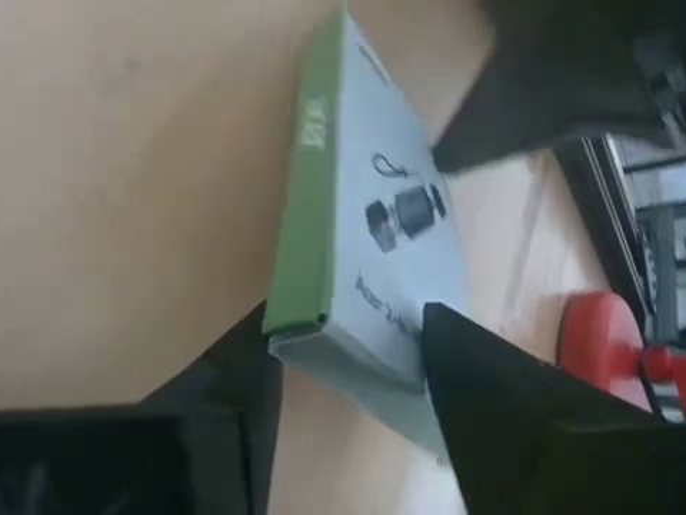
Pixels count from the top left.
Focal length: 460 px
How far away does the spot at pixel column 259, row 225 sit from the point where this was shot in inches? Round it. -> around 5 inches
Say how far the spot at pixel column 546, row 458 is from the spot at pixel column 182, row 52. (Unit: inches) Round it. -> around 5 inches
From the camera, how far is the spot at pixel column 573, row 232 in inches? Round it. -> around 15 inches
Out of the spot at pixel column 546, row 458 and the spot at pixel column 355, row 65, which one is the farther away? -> the spot at pixel column 355, row 65
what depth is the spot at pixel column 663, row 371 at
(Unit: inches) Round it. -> around 13 inches
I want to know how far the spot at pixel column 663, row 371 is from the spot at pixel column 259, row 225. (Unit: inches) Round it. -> around 13 inches
